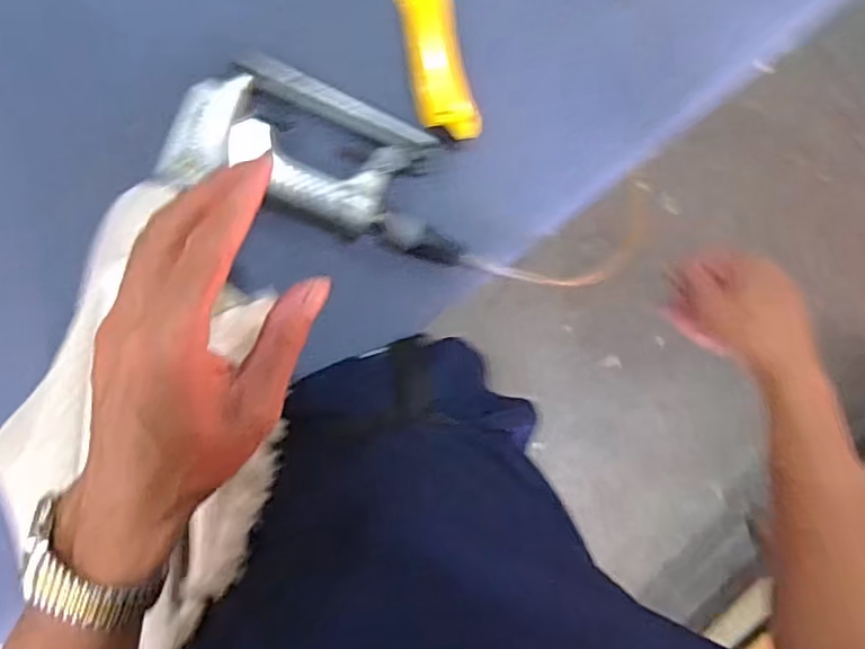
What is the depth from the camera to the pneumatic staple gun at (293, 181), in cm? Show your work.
Edge pixels: (156, 162), (466, 252)
Real span across the view ≈ 26.3 cm
Apparent span = sqrt((466 - 156)^2 + (252 - 162)^2) = 323 px
Focal length ≈ 650 px
Depth = focal length * real span / apparent span = 650 * 26.3 / 323 = 52.9 cm
